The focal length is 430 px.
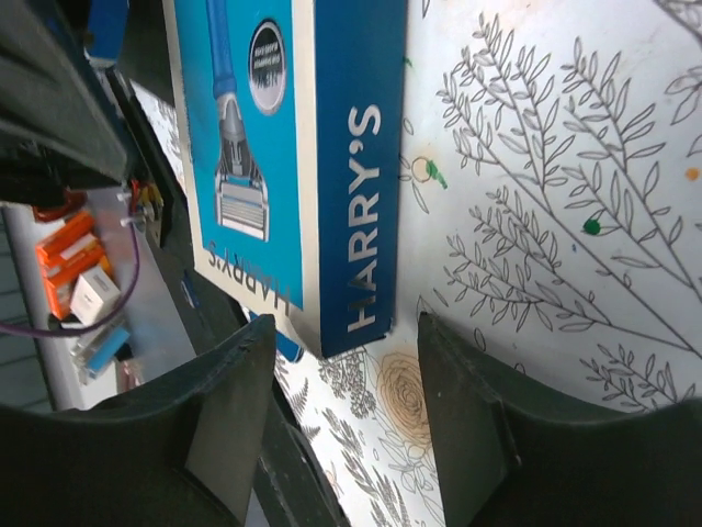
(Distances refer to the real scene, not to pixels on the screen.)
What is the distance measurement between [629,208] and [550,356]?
0.04m

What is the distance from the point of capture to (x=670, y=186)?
8.8 cm

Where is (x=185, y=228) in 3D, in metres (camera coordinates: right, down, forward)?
(-0.137, -0.033, 0.356)

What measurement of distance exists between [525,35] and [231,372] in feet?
0.34

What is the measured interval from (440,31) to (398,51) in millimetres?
13

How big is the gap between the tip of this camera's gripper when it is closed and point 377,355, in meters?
0.04

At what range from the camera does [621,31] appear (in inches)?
3.47

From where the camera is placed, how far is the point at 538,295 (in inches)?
4.59

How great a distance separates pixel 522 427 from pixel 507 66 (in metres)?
0.09

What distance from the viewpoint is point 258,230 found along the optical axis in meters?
0.16

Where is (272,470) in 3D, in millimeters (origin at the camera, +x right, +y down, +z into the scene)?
(-58, 148, 314)

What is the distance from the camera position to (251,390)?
0.11m

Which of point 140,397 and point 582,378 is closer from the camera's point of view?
point 140,397

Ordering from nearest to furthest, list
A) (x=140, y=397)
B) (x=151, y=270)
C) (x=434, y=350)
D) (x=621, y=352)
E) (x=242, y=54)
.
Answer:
(x=140, y=397) → (x=621, y=352) → (x=434, y=350) → (x=242, y=54) → (x=151, y=270)

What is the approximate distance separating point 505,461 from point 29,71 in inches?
7.28

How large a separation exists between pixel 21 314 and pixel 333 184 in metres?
2.67

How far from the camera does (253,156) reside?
15.4 centimetres

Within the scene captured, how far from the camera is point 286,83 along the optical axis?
128mm

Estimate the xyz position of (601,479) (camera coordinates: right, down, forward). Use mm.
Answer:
(28, 23, 47)

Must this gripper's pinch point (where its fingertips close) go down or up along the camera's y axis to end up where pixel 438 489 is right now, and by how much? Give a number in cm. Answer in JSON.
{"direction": "down", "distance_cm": 6.8}

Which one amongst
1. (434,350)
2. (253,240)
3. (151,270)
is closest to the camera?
(434,350)

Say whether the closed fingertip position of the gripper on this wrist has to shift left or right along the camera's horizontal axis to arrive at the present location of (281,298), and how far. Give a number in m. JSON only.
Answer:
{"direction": "left", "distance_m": 0.025}

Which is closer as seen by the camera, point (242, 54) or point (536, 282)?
point (536, 282)

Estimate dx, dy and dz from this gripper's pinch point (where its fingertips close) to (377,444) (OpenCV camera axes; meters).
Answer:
(0.013, 0.061, 0.046)

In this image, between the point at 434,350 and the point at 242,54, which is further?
the point at 242,54

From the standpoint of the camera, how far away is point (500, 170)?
117 millimetres

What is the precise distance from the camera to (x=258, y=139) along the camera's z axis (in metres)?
0.15
